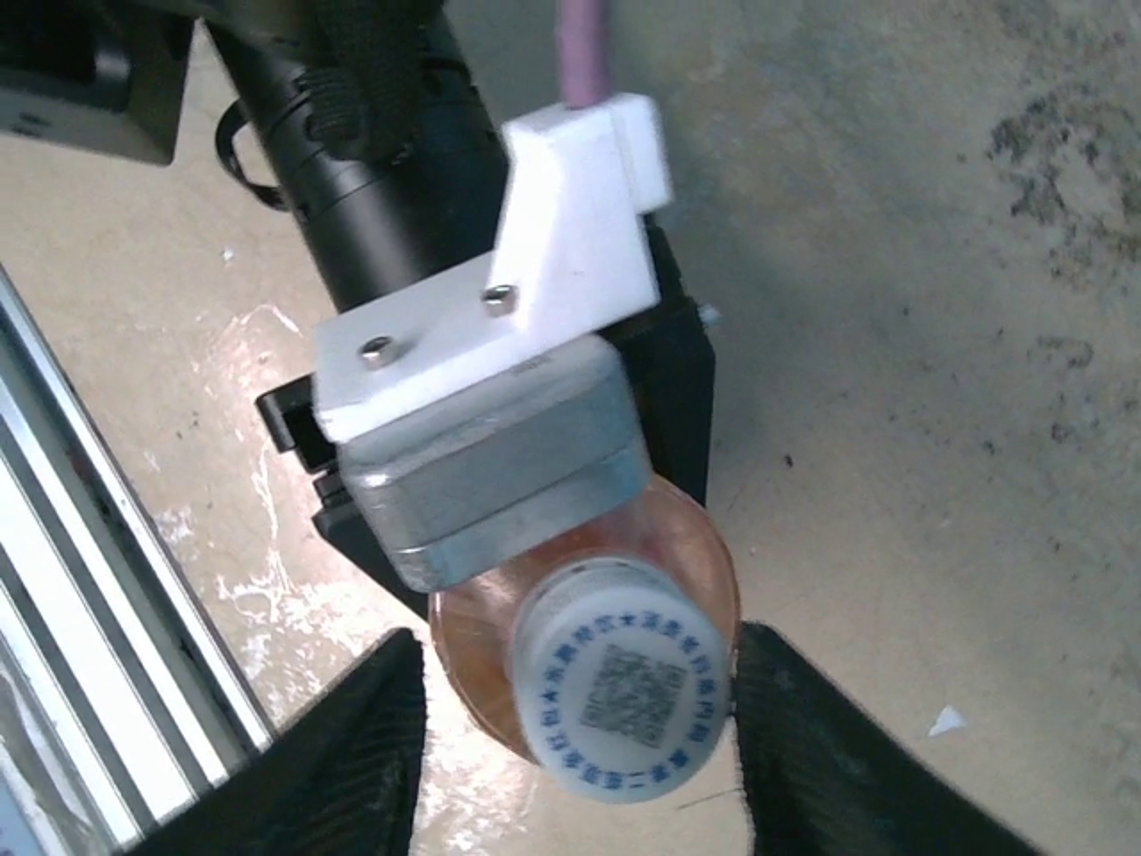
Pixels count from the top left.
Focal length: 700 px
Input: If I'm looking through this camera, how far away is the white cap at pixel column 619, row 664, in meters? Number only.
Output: 0.093
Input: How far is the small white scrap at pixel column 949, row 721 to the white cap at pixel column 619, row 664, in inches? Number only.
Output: 9.4
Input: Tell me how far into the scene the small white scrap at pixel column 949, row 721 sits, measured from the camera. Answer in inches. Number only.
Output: 10.6
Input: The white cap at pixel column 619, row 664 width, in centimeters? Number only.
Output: 3.0
